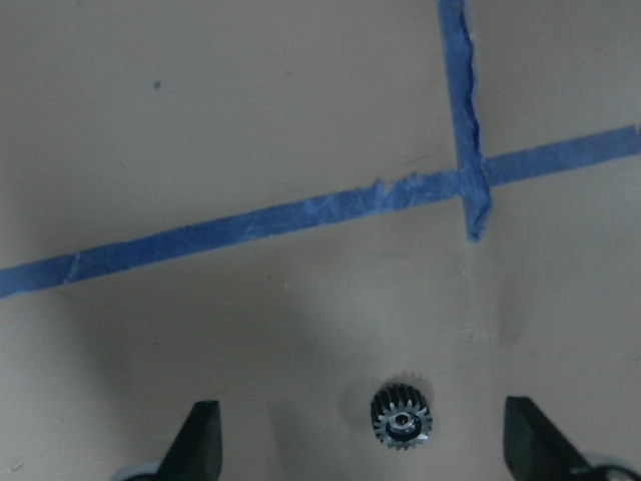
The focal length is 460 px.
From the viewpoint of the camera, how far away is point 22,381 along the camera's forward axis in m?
0.171

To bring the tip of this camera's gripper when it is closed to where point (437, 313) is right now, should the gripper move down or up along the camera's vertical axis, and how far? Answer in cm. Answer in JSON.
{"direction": "up", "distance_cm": 3.2}

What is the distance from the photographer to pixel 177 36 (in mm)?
141

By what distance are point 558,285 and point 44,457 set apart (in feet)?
0.676

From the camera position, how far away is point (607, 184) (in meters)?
0.158

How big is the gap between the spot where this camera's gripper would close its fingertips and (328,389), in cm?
1.9

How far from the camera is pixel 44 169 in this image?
0.494 feet

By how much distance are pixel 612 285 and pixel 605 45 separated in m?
0.082

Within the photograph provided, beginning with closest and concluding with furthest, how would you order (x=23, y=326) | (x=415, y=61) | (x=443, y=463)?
(x=415, y=61), (x=23, y=326), (x=443, y=463)

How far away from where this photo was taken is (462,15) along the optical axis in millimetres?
142

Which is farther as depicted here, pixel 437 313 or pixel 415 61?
pixel 437 313

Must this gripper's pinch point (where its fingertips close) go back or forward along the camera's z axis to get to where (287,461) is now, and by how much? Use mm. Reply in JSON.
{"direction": "forward", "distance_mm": 25}

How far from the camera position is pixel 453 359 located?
0.572 feet

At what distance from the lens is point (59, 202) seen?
6.05 inches

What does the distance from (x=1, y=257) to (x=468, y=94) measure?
0.165m

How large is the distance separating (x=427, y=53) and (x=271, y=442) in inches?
5.96

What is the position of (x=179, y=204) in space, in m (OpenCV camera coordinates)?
(-0.048, -0.013, 0.155)

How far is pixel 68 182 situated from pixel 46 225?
0.017 m

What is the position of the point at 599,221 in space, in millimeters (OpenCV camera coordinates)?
(96, -7, 161)

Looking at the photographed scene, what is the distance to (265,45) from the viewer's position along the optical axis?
5.60 inches

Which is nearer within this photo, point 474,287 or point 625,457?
point 474,287

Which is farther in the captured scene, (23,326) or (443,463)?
(443,463)

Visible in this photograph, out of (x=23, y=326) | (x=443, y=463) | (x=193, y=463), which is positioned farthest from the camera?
(x=443, y=463)

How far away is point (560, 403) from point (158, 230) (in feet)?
0.540

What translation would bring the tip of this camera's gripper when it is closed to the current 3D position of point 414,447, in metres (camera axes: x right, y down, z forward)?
(0.022, 0.019, 0.014)

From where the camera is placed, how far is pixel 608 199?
159 mm

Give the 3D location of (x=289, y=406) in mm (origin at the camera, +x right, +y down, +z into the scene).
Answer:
(-13, 63, 178)
